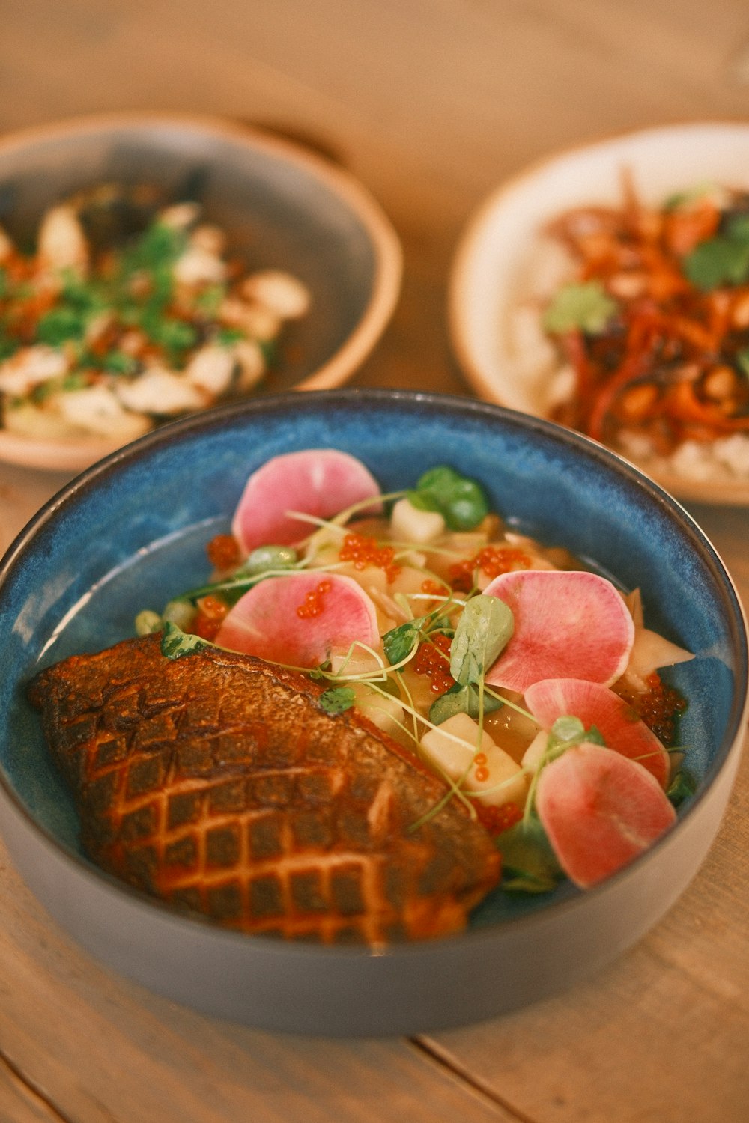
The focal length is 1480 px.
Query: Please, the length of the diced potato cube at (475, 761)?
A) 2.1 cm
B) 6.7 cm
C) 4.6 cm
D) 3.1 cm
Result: D
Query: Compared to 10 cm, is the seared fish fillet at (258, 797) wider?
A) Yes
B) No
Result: B
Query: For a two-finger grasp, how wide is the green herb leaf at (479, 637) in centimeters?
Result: 1.4 cm
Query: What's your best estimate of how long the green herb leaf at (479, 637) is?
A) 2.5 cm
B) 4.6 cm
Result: A
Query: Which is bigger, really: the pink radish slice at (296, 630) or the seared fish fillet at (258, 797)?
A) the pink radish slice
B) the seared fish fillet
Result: B
